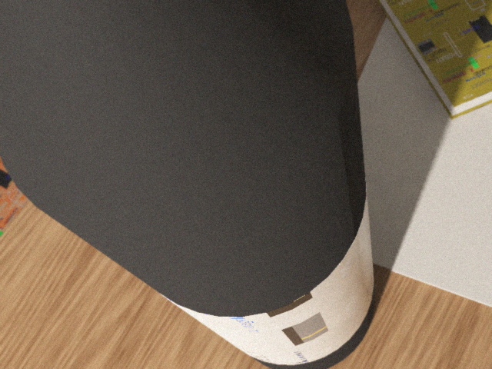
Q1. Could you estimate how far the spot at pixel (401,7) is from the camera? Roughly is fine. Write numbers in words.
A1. Thirty-nine centimetres

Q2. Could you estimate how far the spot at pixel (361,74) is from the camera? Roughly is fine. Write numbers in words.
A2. Forty centimetres

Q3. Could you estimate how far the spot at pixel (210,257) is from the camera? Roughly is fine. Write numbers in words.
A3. Thirteen centimetres

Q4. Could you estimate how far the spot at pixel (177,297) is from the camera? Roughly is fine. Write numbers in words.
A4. Seventeen centimetres

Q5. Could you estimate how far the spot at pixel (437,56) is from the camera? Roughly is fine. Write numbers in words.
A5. Thirty-seven centimetres

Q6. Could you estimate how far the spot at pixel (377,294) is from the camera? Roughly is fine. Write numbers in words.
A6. Thirty-four centimetres

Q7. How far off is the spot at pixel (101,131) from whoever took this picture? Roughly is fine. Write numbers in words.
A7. Ten centimetres

